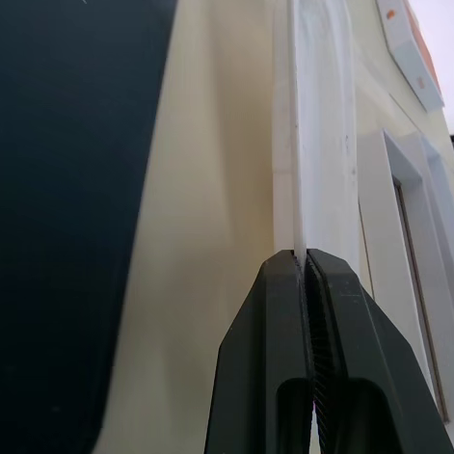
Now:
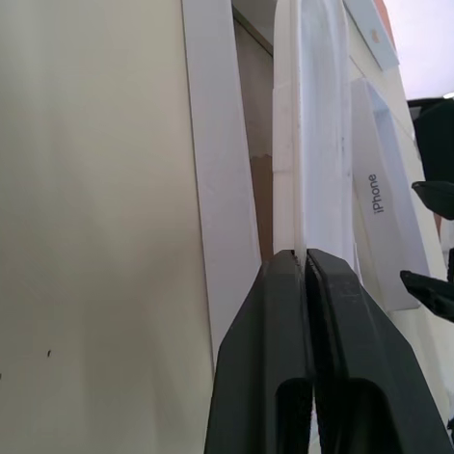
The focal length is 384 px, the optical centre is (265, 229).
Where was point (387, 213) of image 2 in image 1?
[444, 259]
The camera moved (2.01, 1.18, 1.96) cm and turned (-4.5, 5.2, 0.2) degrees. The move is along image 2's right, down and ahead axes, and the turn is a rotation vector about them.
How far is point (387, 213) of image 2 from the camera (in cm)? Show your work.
Same point in image 1: (444, 259)
Lens distortion: small
With the camera's turn undone = (444, 259) rotated by (4.5, -5.2, -0.2) degrees = (403, 228)
Parallax in x = 403 − 387 = 16 px
Pixels from centre = 403 − 265 = 138 px
Depth = (focal length × move right − pixels from centre × move ahead) / parallax = (384 × 2.01 − 138 × 1.96) / 16 = (771.84 − 270.48) / 16 = 501.36 / 16 = 31.3 cm
